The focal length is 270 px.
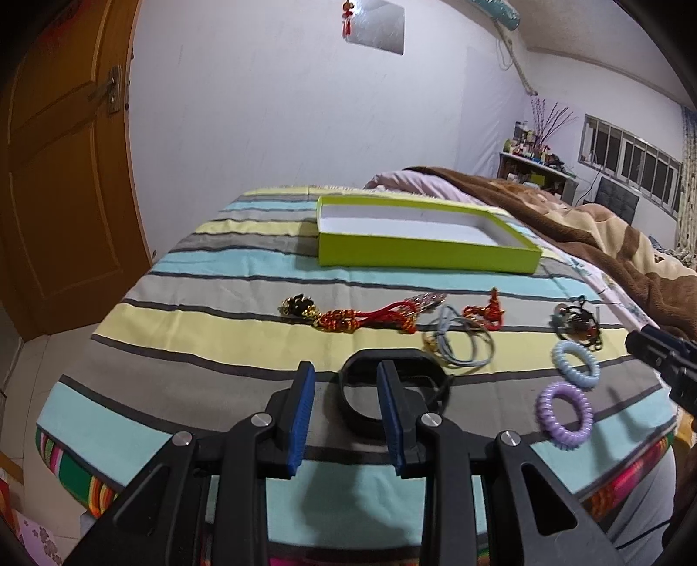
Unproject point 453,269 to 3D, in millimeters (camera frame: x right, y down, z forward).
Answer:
(118, -32, 273)

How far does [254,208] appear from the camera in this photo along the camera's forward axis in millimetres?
407

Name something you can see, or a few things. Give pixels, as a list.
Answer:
- black band (368, 422)

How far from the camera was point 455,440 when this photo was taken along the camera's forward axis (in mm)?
65

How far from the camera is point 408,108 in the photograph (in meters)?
1.310

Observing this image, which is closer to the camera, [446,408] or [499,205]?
[446,408]

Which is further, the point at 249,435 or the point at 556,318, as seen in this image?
the point at 556,318

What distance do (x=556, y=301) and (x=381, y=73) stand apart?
1.542 metres

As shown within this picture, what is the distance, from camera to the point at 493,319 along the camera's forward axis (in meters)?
0.204

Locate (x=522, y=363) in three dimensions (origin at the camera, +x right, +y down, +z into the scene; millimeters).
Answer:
(134, 49, 166)

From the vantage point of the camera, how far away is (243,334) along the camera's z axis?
179 millimetres

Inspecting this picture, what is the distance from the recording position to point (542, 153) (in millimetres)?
1774

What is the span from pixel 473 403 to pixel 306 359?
0.353ft

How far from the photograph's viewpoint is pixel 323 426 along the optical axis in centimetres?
12.7

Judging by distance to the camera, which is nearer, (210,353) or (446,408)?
(446,408)

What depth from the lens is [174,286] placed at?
218 mm

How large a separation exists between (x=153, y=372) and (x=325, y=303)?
14.1 centimetres

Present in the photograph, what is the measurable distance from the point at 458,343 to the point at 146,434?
21.4 cm
